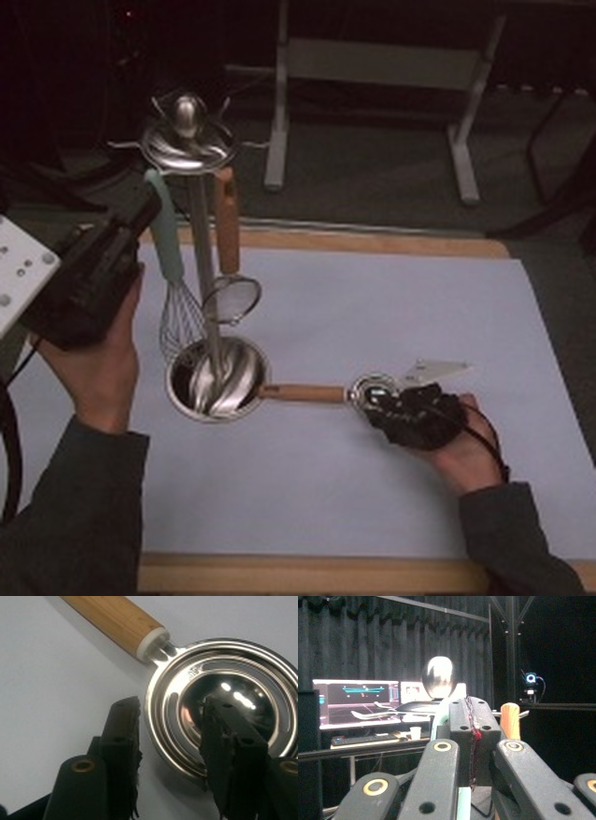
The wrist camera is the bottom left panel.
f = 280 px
Give me the depth of the spoon bowl at pixel (238, 692). A rough figure will do. Answer in a sentence. Answer: It's roughly 0.13 metres from the lens.
is pixel (40, 729) more distant from the lens than pixel (255, 755)
Yes or no? Answer: yes
Depth comparison between pixel (42, 668) and pixel (238, 692): which is farther? Answer in a sentence. Answer: Pixel (42, 668), it's more distant.
How far apart, point to point, are pixel (59, 736) and the spoon bowl at pixel (238, 692)? A rough figure will do. Answer in a sentence. Answer: That's roughly 0.09 metres.
At what distance from the camera does pixel (146, 743) appear? A rough figure will do. Answer in a sentence. Answer: Its depth is about 0.13 metres.
Tell me the distance between pixel (245, 648) and pixel (146, 743). A rough figure will do. Tell me briefly. Answer: Roughly 0.07 metres in a straight line.
Depth estimate for pixel (245, 648), please. A rough figure will do. Tell me briefly. Answer: Somewhere near 0.14 metres.
